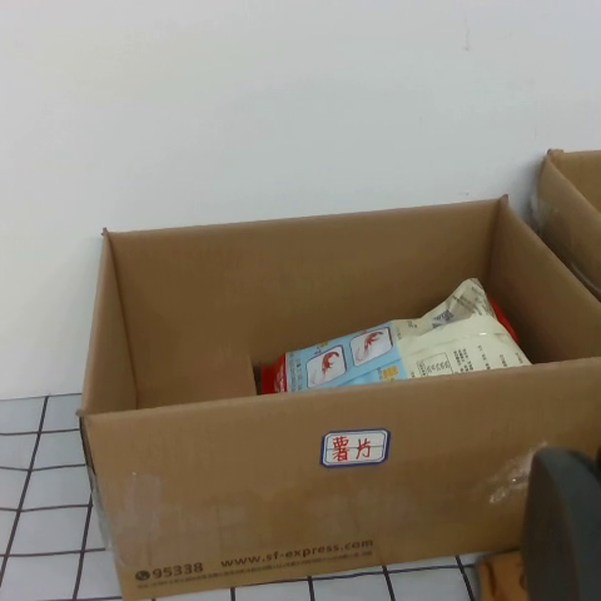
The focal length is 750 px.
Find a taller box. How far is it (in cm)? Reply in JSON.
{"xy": [220, 495], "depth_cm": 41.9}
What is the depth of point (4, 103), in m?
0.504
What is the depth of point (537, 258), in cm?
52.8
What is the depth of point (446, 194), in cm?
59.4
